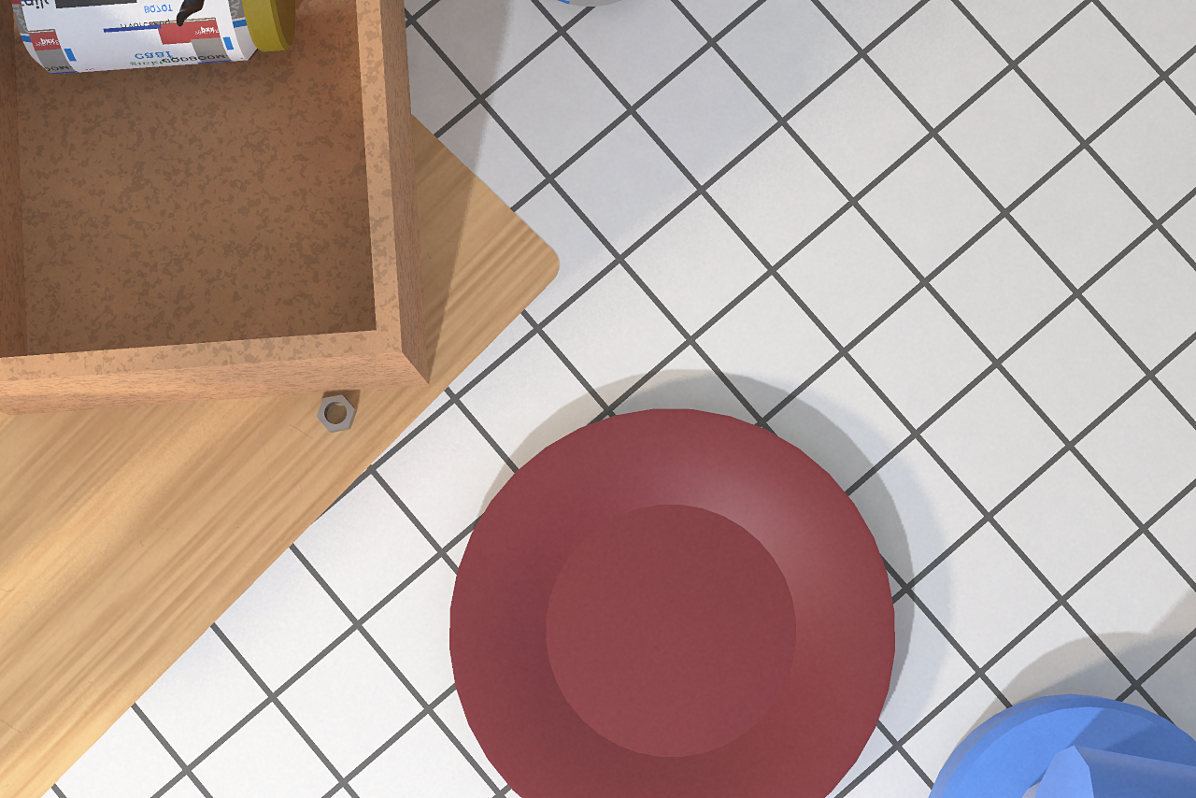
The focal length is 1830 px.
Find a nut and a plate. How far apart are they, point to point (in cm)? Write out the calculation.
Nut: pixel (325, 407), depth ≈ 86.5 cm
Plate: pixel (672, 617), depth ≈ 86.0 cm
Offset across the image ≈ 19.1 cm
Depth offset = 86.5 - 86.0 = 0.5 cm
Distance = sqrt(offset across the image^2 + depth offset^2) = sqrt(19.1^2 + 0.5^2) = 19.1 cm
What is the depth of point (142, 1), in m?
0.815
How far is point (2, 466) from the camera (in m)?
0.871
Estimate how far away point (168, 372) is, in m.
0.764
